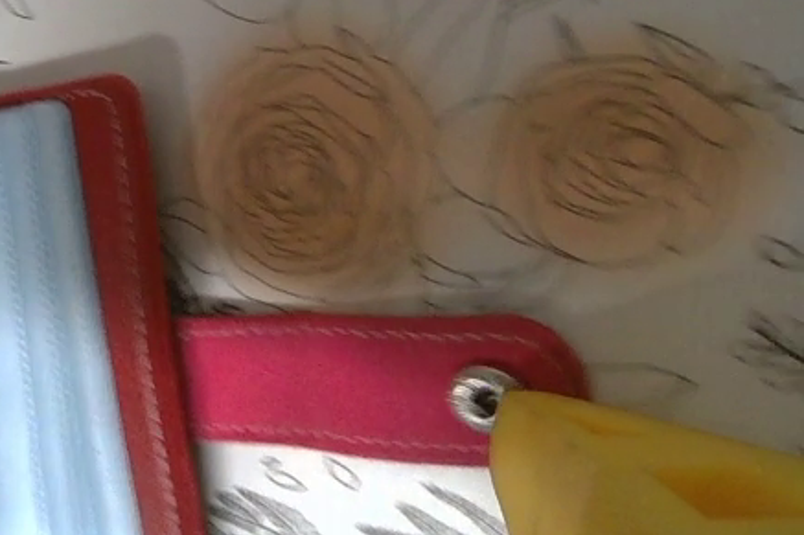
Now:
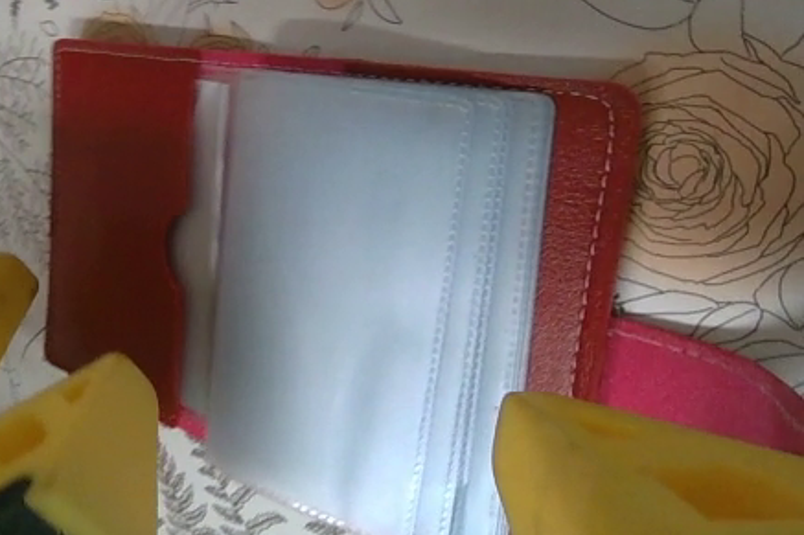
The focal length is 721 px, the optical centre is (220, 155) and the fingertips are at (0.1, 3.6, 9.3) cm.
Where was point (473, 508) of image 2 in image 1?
out of view
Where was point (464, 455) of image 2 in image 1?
[86, 515]
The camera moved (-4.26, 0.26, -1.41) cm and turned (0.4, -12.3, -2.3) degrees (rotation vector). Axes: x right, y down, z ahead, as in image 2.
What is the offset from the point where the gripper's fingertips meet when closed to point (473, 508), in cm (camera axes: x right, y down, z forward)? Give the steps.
Same point in image 1: out of view, so can't triangulate
Estimated depth: about 14.0 cm
Right of the camera = (x - centre x) * depth / focal length = (473 - 220) * 14.0 / 721 = 4.9 cm
Down from the camera = (y - centre y) * depth / focal length = (508 - 155) * 14.0 / 721 = 6.9 cm
Offset = (right, down, depth) - fingertips = (4.9, 6.9, 14.0) - (0.1, 3.6, 9.3) = (4.8, 3.3, 4.7) cm
Between the fingers? no
